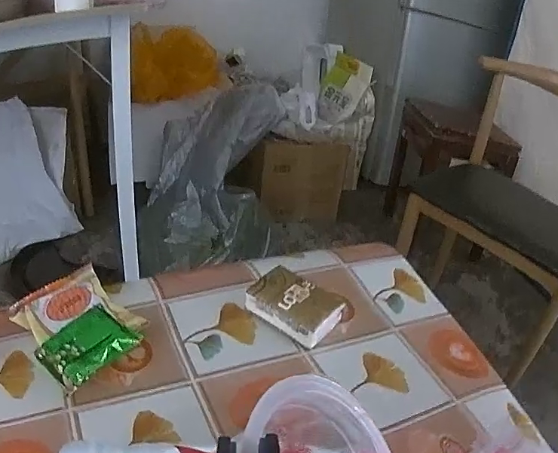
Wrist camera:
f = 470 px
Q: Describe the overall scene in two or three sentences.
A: A table with a leaf-patterned, tiled-look covering holds a few small packs and a translucent container at the near edge. Behind it is a cluttered room with bags and a box on the floor, along with seating and a second table. A grey appliance or cabinet stands near the back wall.
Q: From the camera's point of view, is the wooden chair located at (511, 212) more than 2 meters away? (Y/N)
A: N
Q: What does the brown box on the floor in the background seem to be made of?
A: Cardboard
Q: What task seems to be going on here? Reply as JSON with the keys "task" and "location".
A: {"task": "picking up or tidying small items", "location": "tabletop"}
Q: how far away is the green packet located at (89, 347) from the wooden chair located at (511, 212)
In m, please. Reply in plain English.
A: About 0.88 meters.
